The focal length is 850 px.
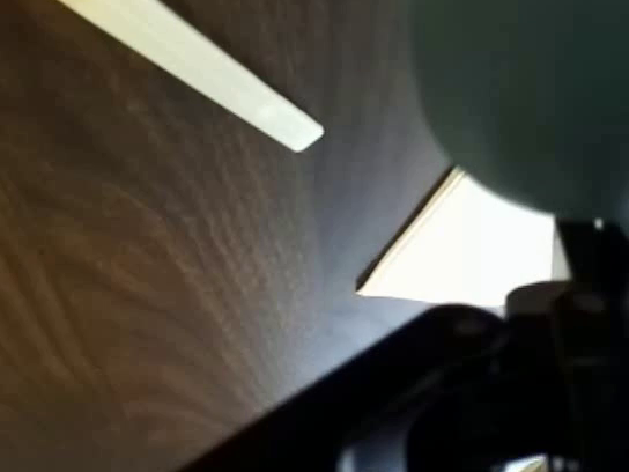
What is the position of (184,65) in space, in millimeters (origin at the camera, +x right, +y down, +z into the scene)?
(-29, -39, 198)

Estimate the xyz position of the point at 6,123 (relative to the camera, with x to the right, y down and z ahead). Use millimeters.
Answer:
(-69, -26, 206)

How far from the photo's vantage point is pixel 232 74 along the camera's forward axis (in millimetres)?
208

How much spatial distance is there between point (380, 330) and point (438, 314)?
0.224 metres

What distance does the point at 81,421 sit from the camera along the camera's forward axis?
0.315 metres

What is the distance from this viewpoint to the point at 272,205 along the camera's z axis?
26.0cm

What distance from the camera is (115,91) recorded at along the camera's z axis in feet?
0.685

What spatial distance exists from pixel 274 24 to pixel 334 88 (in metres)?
0.030

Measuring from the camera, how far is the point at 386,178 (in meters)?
0.270

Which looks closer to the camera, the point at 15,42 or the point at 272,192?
the point at 15,42

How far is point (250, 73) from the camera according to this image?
0.694ft

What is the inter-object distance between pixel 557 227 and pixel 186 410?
0.213m

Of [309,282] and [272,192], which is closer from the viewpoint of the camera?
[272,192]

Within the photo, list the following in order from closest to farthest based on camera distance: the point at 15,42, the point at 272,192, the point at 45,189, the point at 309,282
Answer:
1. the point at 15,42
2. the point at 45,189
3. the point at 272,192
4. the point at 309,282

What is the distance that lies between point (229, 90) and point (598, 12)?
4.76 inches

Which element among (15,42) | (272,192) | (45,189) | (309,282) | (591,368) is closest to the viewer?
(591,368)

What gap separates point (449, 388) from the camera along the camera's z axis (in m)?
0.108

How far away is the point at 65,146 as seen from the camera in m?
0.218

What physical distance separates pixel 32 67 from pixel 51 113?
1.4 cm

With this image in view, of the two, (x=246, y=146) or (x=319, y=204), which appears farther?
(x=319, y=204)

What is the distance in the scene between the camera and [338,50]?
22.1cm

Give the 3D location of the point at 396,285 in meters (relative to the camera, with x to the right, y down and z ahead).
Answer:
(0.031, 0.018, 0.319)

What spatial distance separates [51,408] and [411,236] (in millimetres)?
132
